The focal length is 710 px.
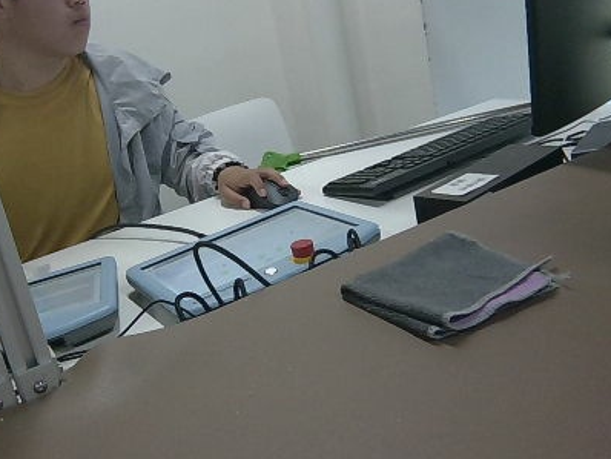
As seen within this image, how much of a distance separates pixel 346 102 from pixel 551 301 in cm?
217.2

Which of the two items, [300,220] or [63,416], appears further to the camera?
[300,220]

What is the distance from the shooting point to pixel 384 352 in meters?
0.505

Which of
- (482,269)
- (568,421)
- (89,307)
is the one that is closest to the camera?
(568,421)

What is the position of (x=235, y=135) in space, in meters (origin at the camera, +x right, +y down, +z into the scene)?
(-0.204, -0.273, 2.063)

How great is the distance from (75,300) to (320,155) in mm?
720

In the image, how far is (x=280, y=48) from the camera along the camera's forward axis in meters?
2.739

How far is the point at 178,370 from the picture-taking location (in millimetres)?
529

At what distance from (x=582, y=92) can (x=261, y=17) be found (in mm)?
1990

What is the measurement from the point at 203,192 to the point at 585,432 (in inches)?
40.83

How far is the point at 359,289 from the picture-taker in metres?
0.579

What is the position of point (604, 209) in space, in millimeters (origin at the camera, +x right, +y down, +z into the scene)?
(270, -19, 671)

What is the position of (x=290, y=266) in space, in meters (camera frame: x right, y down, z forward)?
(-0.018, 0.045, 0.872)

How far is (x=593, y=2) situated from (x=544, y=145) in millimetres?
270

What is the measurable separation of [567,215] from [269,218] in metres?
0.489

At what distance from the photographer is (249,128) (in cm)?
209.1

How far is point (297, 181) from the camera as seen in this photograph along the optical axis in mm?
1349

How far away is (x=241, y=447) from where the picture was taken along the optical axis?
1.411ft

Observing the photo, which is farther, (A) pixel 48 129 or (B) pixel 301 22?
(B) pixel 301 22

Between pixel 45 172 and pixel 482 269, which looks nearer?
pixel 482 269

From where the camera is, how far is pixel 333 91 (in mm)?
2605

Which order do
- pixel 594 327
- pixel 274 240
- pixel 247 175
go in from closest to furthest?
pixel 594 327 → pixel 274 240 → pixel 247 175

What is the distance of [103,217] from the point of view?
1.319 metres
